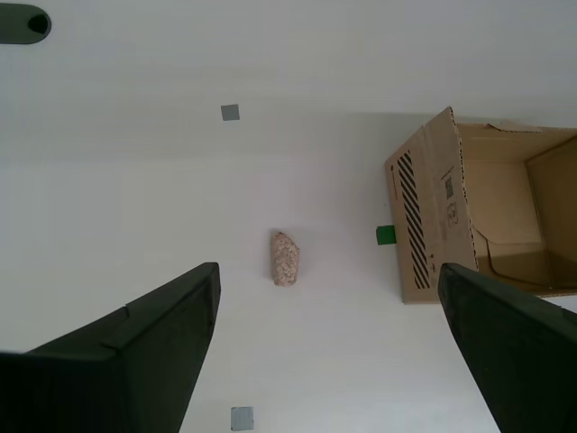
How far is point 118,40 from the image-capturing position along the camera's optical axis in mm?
472

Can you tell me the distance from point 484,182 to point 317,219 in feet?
0.83

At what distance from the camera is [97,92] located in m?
0.45

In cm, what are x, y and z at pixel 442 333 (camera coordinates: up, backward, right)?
(-14.5, -44.9, 18.7)

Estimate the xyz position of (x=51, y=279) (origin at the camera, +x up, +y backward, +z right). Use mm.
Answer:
(-67, -396, -274)

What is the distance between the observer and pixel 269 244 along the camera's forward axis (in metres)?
0.44

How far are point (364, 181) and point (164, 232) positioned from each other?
26.4cm

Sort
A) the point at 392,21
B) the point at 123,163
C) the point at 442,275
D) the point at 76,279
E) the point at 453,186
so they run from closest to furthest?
the point at 442,275
the point at 453,186
the point at 76,279
the point at 123,163
the point at 392,21

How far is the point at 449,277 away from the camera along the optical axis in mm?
100

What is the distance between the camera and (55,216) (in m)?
0.41

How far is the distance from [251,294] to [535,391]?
37.3cm

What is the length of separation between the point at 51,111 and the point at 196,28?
8.61 inches

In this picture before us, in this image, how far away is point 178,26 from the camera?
19.29 inches

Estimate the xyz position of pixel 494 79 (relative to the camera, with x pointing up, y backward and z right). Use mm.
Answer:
(218, -547, 311)

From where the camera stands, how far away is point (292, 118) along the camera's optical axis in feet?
1.58

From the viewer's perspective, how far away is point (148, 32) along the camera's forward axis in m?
0.48

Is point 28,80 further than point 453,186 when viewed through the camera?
Yes

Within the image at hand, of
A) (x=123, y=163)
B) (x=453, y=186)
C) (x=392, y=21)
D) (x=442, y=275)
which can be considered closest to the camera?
(x=442, y=275)

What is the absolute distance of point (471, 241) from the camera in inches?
11.35

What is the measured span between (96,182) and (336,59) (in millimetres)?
367

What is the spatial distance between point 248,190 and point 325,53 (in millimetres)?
239

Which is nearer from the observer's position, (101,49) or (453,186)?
(453,186)
